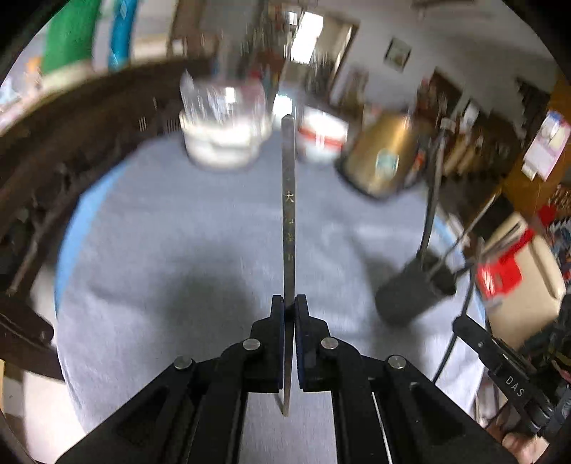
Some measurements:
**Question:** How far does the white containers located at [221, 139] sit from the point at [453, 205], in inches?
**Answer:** 109.7 inches

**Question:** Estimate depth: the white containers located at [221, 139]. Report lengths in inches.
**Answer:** 12.3 inches

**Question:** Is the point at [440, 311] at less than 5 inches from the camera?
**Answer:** no

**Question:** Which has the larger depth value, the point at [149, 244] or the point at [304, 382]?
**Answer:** the point at [149, 244]

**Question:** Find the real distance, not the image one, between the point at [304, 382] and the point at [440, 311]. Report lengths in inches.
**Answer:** 14.6 inches

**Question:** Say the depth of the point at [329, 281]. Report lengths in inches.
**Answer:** 11.2 inches

